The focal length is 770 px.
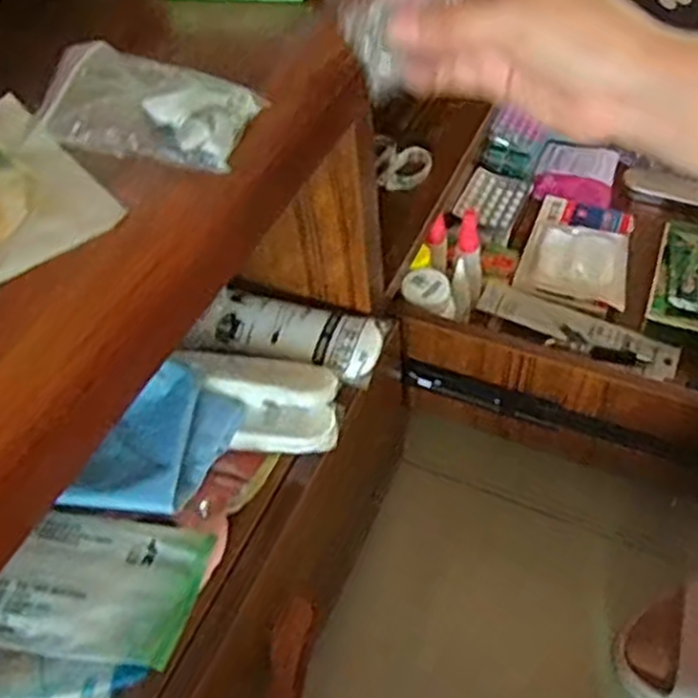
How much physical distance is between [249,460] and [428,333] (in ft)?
0.58

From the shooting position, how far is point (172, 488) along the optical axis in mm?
425

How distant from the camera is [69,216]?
0.27m

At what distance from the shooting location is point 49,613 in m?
0.40

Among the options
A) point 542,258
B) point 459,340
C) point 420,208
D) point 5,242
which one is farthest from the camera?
point 542,258

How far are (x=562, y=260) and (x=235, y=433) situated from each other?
1.207 ft

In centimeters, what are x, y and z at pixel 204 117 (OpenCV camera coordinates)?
(-5.1, -8.3, 27.8)

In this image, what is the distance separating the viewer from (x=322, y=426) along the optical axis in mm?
474

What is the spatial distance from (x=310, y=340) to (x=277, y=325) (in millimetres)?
26

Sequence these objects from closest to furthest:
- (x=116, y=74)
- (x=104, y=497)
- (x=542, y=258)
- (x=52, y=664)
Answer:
1. (x=116, y=74)
2. (x=52, y=664)
3. (x=104, y=497)
4. (x=542, y=258)

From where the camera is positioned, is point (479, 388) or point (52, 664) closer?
point (52, 664)

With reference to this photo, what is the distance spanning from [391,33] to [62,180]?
0.14 m

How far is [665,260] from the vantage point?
0.69 m

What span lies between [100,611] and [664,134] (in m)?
0.34

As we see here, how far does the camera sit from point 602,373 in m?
0.54

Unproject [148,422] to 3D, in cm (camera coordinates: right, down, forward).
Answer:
(-11.1, 4.0, 45.5)

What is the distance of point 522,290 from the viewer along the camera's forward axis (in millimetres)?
701

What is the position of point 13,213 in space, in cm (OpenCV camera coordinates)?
(-11.2, -4.7, 27.3)

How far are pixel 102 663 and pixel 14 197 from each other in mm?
221

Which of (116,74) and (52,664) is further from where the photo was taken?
(52,664)

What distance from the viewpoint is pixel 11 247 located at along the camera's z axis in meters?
0.26

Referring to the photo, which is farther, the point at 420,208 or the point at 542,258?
the point at 542,258

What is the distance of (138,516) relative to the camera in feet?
1.43
